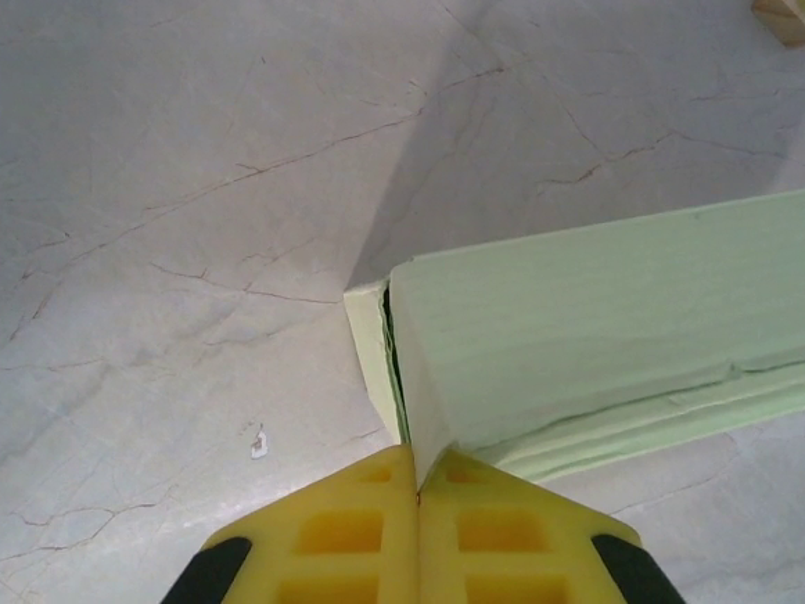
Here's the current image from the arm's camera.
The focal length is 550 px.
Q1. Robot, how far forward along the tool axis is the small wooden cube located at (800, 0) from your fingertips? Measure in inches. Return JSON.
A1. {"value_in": 7.3}

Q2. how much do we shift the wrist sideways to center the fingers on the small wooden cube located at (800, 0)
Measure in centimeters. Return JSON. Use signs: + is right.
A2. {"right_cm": 16.2}

